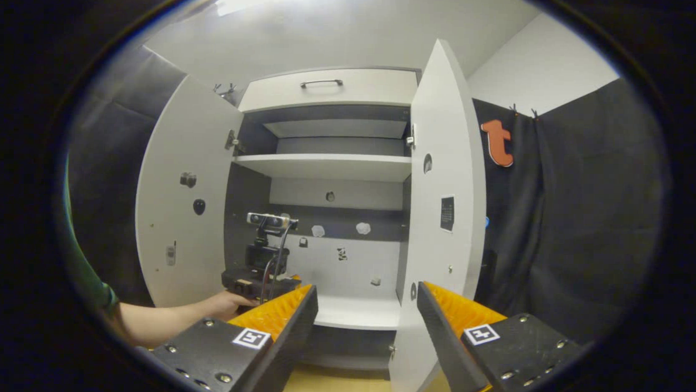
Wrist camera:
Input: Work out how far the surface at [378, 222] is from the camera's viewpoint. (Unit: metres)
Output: 0.714 m.
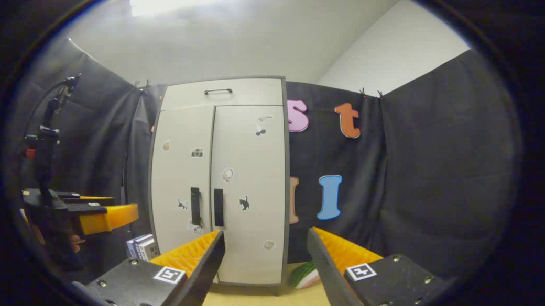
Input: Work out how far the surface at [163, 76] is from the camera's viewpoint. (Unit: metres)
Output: 2.188 m.
